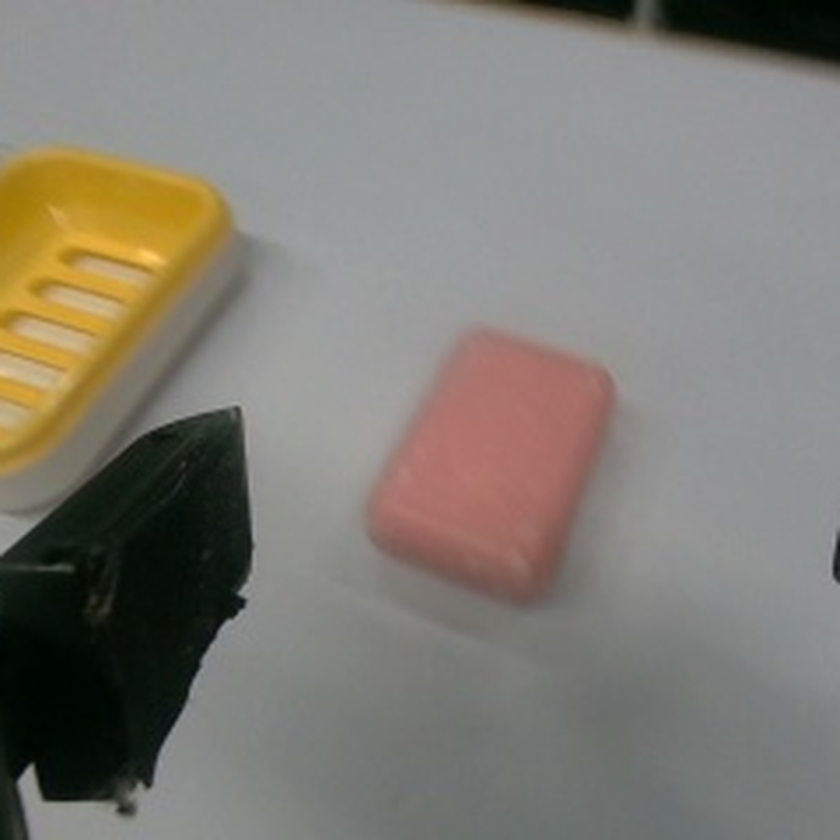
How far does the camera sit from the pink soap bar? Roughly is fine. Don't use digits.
Twenty centimetres.

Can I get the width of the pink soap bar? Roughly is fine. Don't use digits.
Five centimetres.

